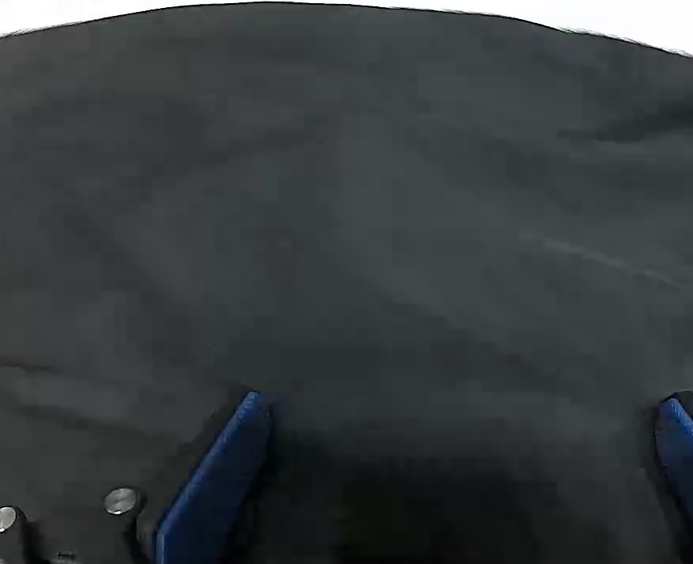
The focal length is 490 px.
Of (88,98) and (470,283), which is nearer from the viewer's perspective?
(470,283)

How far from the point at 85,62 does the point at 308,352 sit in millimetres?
206

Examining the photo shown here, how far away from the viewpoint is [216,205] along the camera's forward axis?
0.163 m

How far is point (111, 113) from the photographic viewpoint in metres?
0.194

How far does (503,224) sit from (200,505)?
0.374ft

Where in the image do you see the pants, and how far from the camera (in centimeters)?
[412,236], 14.5 centimeters

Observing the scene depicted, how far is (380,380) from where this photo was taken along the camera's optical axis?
0.125 meters

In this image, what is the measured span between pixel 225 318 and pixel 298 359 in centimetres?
2.7

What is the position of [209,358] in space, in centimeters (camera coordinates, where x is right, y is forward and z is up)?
(-4.0, 13.7, -2.2)

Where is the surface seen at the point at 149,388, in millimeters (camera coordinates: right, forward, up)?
(-60, 135, -31)

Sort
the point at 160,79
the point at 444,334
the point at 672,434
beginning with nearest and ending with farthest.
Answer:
the point at 672,434, the point at 444,334, the point at 160,79

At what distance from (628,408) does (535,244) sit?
5.6 cm

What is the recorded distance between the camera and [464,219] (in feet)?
0.476

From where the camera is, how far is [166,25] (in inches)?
8.67

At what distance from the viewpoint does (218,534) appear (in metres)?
0.082

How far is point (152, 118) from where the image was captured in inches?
7.44

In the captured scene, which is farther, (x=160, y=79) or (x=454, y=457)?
(x=160, y=79)

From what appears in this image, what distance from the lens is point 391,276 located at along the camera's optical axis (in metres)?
0.140
